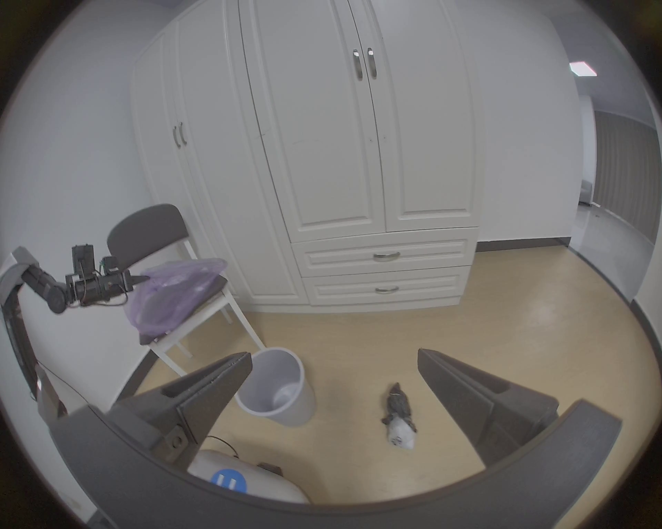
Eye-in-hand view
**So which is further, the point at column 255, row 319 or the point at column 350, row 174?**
The point at column 255, row 319

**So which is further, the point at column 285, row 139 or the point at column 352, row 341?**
The point at column 352, row 341

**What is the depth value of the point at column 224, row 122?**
Approximately 20.0 inches

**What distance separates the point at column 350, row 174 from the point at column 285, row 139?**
Approximately 10.3 inches

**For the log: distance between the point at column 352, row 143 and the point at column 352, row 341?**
Approximately 31.9 inches

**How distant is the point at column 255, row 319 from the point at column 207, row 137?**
Approximately 38.9 inches

